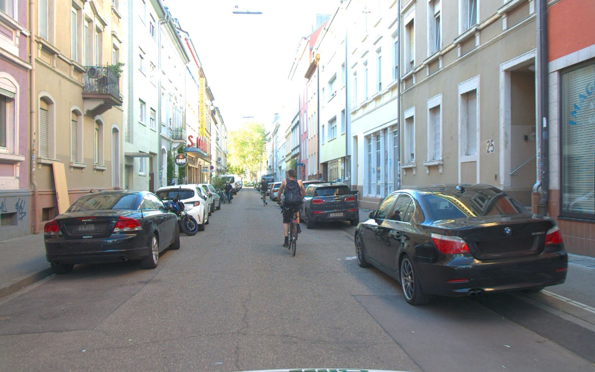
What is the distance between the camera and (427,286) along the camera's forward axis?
6.15 metres

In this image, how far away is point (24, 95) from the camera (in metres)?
13.2

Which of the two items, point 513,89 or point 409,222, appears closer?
point 409,222

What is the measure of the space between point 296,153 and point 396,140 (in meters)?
40.1

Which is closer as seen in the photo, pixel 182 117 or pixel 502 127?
pixel 502 127

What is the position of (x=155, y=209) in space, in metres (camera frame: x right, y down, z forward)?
(-2.89, 0.49, 9.82)

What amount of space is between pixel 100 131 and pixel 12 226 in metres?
8.42

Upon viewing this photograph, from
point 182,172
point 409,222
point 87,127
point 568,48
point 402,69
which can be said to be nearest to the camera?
point 409,222

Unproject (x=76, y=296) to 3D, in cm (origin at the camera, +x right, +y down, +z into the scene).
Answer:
(-317, 152, 701)

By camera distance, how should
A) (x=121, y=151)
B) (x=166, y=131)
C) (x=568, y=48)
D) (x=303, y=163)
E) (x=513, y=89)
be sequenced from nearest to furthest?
(x=568, y=48)
(x=513, y=89)
(x=121, y=151)
(x=166, y=131)
(x=303, y=163)

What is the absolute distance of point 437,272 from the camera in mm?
5899

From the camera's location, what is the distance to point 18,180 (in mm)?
12802

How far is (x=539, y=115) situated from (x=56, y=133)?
44.0ft

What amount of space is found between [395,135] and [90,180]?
491 inches

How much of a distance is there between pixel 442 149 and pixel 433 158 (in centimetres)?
106

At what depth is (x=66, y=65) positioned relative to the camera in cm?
1629

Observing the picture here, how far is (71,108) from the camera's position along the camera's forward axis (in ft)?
54.6

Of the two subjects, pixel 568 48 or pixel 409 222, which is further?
pixel 568 48

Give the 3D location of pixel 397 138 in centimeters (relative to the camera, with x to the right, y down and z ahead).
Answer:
(412, -183, 2175)

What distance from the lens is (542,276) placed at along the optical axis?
5668 millimetres

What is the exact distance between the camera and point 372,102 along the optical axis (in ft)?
80.2

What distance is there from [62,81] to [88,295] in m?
10.7

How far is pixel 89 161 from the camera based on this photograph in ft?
60.4
